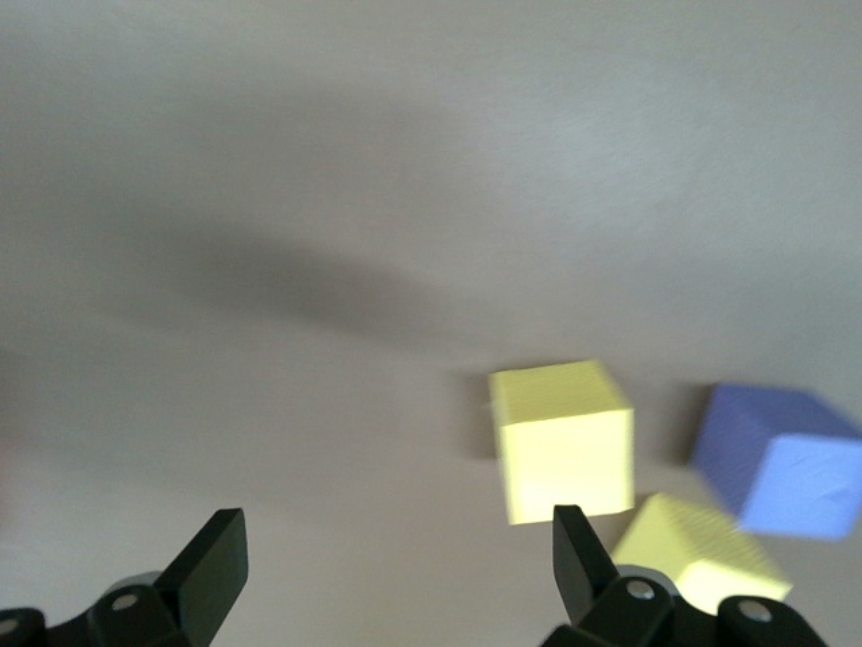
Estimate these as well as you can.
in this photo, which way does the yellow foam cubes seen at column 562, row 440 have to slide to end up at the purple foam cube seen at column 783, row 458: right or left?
right
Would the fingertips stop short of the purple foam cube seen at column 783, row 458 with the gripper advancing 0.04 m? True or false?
true
